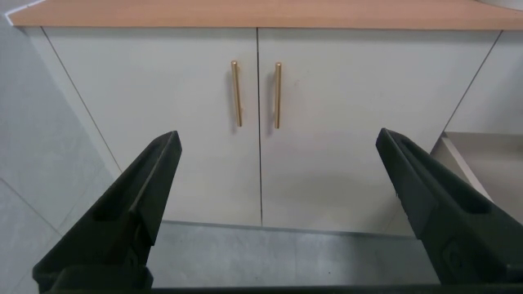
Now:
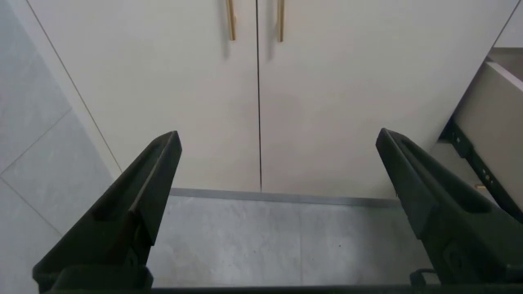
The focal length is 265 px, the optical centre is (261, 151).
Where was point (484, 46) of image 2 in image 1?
[440, 130]
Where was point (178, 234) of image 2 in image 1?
[190, 261]
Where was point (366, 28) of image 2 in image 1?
[346, 116]
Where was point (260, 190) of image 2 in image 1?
[261, 225]
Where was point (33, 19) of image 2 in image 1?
[79, 104]
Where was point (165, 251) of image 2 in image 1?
[180, 277]
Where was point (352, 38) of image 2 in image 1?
[335, 123]
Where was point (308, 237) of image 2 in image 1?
[302, 264]
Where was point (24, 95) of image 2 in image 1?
[71, 162]
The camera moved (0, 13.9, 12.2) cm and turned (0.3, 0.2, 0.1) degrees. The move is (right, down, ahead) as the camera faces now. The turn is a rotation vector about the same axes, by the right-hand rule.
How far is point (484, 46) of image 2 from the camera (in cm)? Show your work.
Match in image 1: (440, 130)
Lens distortion: too large to triangulate
Depth by eye ~ 45.5 cm
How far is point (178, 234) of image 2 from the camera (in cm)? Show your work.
Match in image 1: (190, 261)
Lens distortion: small
With the camera's turn undone = (190, 261) rotated by (-0.3, -0.2, -0.1) degrees = (189, 263)
Parallax in y = 263 - 234 = 29 px
Pixels from centre = 263 - 151 = 112 px
Depth = (focal length * move down - pixels from centre * move ahead) / parallax = (265 * 13.9 - 112 * 12.2) / 29 = (3683.5 - 1366.4) / 29 = 2317.1 / 29 = 79.9 cm
